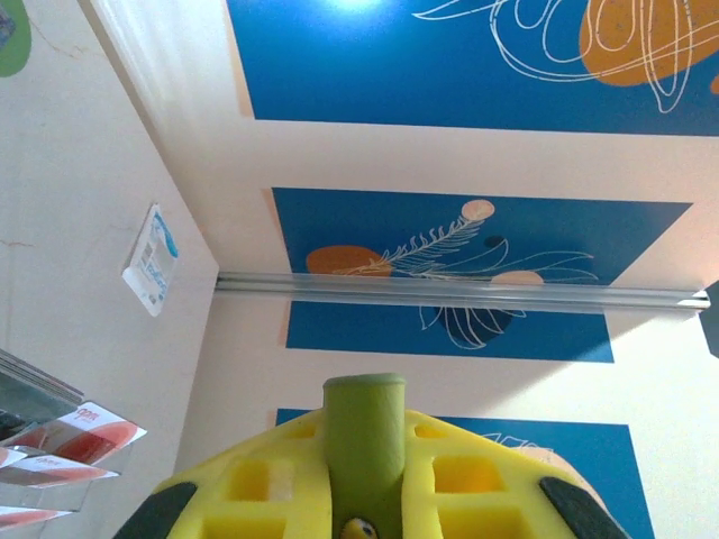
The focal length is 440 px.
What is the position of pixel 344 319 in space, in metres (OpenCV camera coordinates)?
(-0.031, 0.098, 0.858)

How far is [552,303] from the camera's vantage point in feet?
2.888

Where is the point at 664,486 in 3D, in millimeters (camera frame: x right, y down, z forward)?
(507, 363, 727)

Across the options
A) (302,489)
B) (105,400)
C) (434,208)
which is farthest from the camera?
(434,208)

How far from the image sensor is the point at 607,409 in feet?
2.577

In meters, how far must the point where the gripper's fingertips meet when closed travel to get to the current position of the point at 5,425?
0.222

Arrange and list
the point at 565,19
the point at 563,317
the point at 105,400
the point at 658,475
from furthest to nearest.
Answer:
1. the point at 563,317
2. the point at 658,475
3. the point at 105,400
4. the point at 565,19

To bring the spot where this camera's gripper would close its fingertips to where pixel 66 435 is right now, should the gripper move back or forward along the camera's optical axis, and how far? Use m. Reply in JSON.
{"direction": "forward", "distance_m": 0.171}

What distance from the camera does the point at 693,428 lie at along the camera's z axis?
0.774 m

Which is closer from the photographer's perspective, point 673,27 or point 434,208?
point 673,27

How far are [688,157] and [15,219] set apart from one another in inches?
28.90

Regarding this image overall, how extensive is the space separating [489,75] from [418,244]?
336mm

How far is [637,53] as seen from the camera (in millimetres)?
447

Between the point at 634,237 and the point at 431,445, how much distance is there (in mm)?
789

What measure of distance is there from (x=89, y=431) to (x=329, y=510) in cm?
28.4

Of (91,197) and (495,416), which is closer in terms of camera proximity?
(91,197)

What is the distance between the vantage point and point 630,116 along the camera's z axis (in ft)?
1.685

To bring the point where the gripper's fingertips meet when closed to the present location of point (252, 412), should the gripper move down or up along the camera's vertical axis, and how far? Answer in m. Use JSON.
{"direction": "down", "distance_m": 0.215}

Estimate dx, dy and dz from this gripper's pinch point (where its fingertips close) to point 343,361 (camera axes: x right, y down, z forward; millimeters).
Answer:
(-33, 136, 725)

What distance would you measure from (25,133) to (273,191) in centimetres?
34.0

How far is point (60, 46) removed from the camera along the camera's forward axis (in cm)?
37.1

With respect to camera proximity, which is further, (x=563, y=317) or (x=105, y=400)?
(x=563, y=317)

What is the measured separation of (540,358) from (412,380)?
24.8 centimetres

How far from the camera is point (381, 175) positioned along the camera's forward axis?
617 mm

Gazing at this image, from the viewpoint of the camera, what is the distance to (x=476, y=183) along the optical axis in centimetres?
62.4

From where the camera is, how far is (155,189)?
0.551 m

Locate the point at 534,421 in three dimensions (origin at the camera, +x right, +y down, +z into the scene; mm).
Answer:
(306, 269, 773)
